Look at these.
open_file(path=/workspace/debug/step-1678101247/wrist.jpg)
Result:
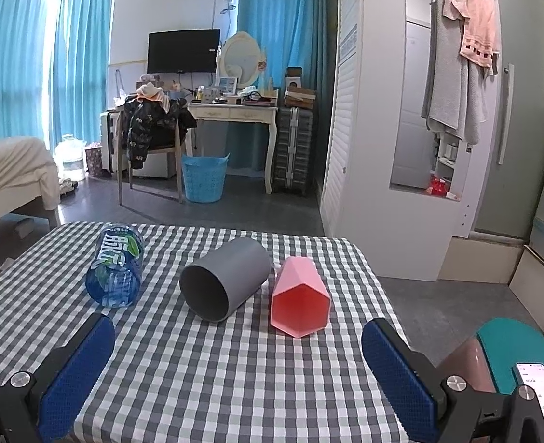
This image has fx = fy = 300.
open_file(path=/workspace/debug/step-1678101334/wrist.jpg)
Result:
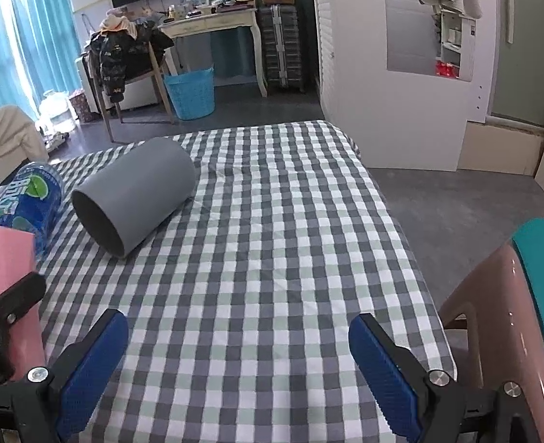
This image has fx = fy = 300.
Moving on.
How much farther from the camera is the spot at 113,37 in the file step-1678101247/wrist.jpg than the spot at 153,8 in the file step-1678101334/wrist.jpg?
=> 0.42 m.
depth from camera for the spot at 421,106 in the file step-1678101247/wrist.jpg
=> 1.09 m.
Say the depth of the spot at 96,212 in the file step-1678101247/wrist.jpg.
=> 1.79 m.
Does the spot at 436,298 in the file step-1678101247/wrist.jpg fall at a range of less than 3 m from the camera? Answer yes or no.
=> Yes.
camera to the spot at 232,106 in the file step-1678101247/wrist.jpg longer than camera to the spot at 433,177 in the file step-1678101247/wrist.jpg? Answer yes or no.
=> Yes.
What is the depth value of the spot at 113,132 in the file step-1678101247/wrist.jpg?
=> 2.39 m.
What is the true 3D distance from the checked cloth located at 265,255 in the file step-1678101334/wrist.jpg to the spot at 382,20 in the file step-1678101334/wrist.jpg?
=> 1.05 m.
